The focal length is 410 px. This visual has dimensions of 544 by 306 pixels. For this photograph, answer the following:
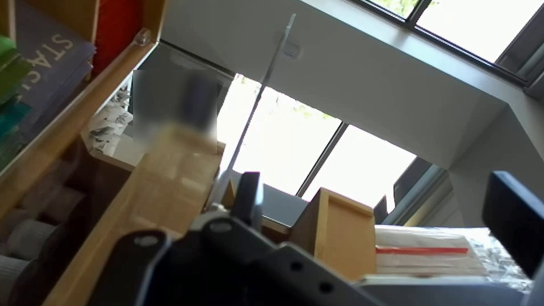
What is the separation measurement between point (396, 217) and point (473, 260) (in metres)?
3.033

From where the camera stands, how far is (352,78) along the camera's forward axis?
2.240m

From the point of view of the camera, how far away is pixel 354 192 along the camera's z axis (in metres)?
3.183

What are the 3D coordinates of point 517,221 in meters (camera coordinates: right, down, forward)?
(0.081, 0.022, 0.133)

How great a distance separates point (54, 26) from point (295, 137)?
8.847ft

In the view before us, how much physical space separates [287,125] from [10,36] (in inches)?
106.72

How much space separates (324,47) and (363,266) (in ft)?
6.494

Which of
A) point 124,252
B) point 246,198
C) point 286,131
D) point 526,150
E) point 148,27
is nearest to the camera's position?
point 124,252

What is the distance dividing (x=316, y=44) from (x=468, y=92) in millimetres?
855

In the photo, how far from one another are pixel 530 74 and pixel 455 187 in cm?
83.5

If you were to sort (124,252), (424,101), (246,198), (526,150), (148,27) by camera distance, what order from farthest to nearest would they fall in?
(424,101)
(526,150)
(148,27)
(246,198)
(124,252)

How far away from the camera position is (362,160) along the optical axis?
298.1cm

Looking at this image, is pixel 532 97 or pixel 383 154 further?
pixel 383 154

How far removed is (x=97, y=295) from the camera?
3.61 inches

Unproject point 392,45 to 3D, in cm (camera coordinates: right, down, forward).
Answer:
(61.9, -55.3, 208.3)

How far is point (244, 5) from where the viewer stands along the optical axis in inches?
83.13

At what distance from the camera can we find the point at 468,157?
2.317 metres

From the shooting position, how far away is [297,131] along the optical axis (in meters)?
2.879

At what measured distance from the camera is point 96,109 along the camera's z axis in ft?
0.852

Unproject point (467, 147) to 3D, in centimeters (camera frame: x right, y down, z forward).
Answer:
(114.3, -3.0, 236.1)

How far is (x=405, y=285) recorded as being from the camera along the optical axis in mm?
94

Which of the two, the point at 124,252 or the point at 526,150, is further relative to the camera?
the point at 526,150

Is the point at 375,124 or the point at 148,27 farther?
the point at 375,124
